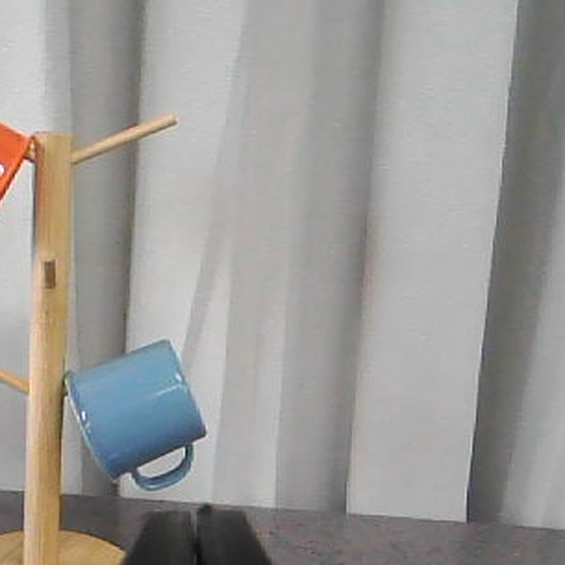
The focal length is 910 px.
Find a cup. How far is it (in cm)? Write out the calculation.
Location: (132, 404)
Edge pixels: (85, 442), (194, 399)
Span in pixels = sqrt((194 - 85)**2 + (442 - 399)**2) = 117 px
Real span ~ 6.9 cm
Distance = focal length * real span / span in pixels = 910 * 6.9 / 117 = 53.7 cm
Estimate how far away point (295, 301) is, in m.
0.693
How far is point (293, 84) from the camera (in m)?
0.643
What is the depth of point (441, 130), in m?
0.640
